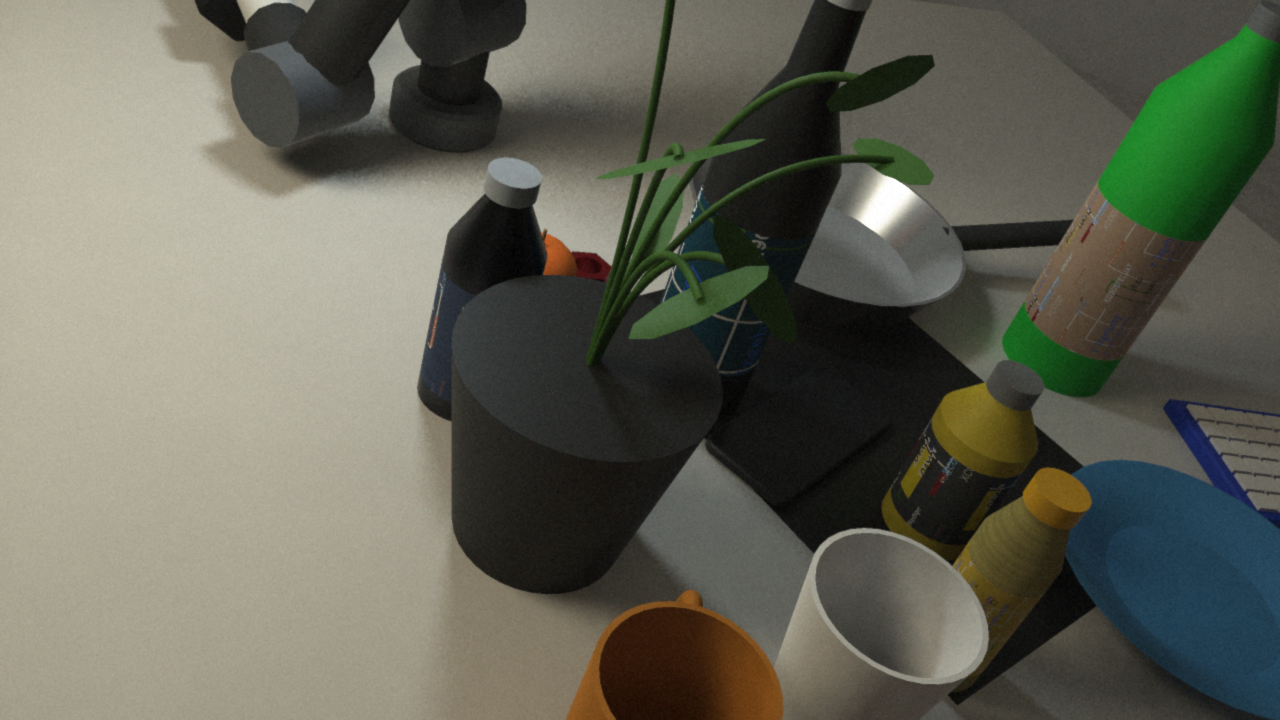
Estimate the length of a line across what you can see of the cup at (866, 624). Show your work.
True span ≈ 9.4 cm
Edges: (789, 624), (987, 624)
Span in the image = 987 − 789 = 198 px
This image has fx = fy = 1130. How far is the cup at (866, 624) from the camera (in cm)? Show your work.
Depth = focal length × true span ÷ span in the image = 1130 × 9.4 ÷ 198 = 53.6 cm
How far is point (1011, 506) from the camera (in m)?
0.586
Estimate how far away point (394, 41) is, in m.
1.052
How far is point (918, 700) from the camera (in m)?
0.511
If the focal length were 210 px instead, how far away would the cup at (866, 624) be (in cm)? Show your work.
Depth = focal length × true span ÷ span in the image = 210 × 9.4 ÷ 198 = 10.0 cm
